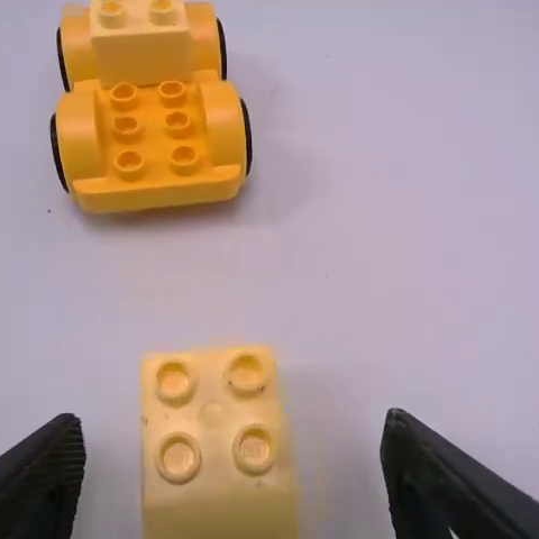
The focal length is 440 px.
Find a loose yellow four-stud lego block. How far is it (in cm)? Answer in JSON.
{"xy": [217, 450], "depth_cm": 8.9}
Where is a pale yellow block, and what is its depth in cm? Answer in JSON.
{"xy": [143, 51], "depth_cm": 14.3}
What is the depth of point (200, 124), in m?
0.141
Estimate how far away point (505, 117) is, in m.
0.187
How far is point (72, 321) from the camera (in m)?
0.129
